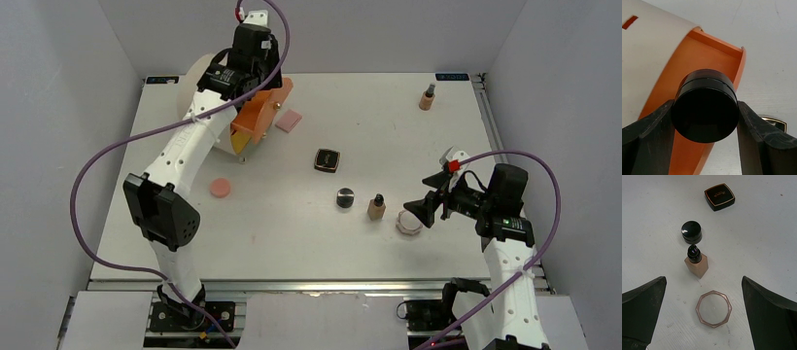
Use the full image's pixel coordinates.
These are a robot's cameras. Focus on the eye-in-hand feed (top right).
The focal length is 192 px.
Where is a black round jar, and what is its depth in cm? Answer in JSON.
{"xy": [705, 111], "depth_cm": 12.9}
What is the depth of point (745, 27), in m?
0.46
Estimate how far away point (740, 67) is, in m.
0.20
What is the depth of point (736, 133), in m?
0.42
